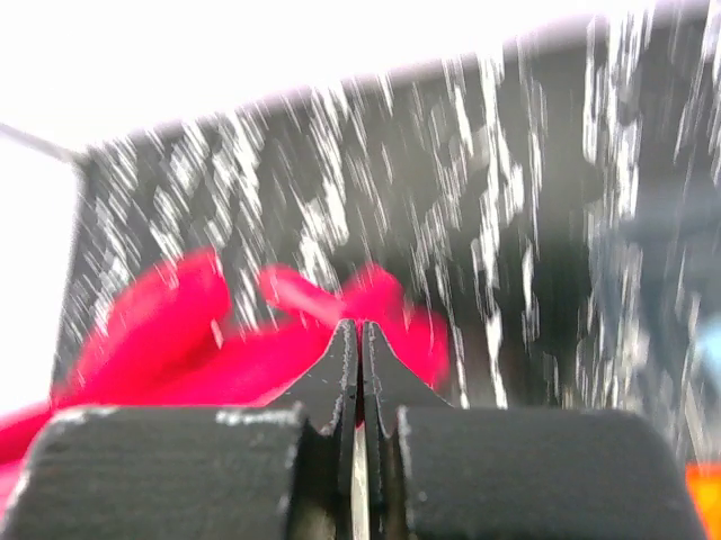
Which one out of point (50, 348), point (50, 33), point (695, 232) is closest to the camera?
point (695, 232)

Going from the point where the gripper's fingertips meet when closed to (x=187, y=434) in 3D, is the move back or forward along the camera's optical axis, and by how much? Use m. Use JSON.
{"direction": "back", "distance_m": 0.116}

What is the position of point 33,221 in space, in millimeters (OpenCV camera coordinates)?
(-583, -95, 766)

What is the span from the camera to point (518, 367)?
449 mm

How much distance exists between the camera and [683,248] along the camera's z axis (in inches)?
16.19

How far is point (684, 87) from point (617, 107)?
2.36 inches

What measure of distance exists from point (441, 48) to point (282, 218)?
294mm

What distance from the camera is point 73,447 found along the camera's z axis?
1.28 inches

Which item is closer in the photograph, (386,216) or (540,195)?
(540,195)

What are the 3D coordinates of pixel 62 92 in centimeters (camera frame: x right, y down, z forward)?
(-44.0, -26.5, 63.4)

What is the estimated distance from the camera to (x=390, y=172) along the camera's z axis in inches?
21.67

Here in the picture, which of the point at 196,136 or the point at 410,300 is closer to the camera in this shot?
the point at 410,300

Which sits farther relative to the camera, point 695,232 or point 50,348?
point 50,348

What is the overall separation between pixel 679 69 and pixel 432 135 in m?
0.259

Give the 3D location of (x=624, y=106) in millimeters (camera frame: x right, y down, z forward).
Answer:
(271, -176, 456)

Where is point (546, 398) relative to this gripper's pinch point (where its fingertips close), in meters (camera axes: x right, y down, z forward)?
(0.182, 0.103, 0.285)

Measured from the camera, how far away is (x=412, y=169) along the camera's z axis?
1.769 ft

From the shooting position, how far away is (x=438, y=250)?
50.7cm

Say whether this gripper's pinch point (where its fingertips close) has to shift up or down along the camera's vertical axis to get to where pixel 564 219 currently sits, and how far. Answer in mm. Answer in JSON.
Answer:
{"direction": "up", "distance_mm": 77}

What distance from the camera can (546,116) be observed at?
1.595ft

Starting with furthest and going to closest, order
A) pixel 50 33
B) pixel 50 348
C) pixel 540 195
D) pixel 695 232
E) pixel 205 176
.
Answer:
pixel 50 348
pixel 205 176
pixel 50 33
pixel 540 195
pixel 695 232

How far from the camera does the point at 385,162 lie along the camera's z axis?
0.556m

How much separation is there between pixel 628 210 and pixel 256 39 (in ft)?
1.493

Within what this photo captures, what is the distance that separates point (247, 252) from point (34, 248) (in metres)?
0.441

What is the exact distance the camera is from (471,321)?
0.477 m

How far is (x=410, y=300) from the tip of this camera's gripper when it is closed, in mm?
364

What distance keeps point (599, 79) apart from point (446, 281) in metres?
0.274
